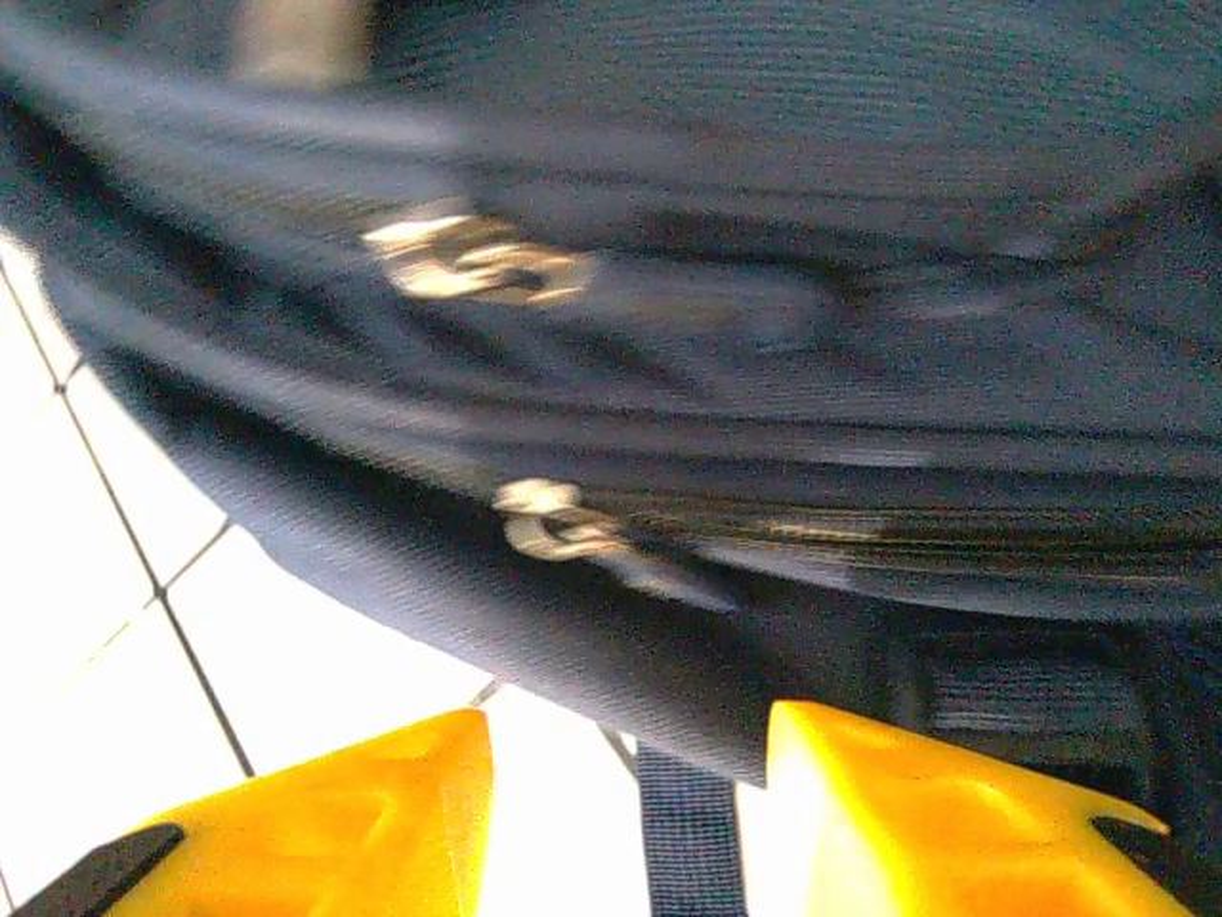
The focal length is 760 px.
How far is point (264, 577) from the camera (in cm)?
24.0
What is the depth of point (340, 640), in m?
0.227
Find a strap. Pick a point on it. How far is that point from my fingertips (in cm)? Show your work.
Where the fingertips would meet: at (627, 744), depth ~ 9.3 cm
Strap: at (688, 851), depth ~ 18.5 cm
Ahead = object depth - fingertip depth = 18.5 - 9.3 = 9.2 cm
Right of the fingertips ~ 1.7 cm
Down from the fingertips ~ 6.0 cm
Straight-line distance = sqrt(ahead**2 + right**2 + down**2) = sqrt(9.2**2 + 1.7**2 + 6.0**2) = 11.1 cm
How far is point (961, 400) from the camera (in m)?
0.089
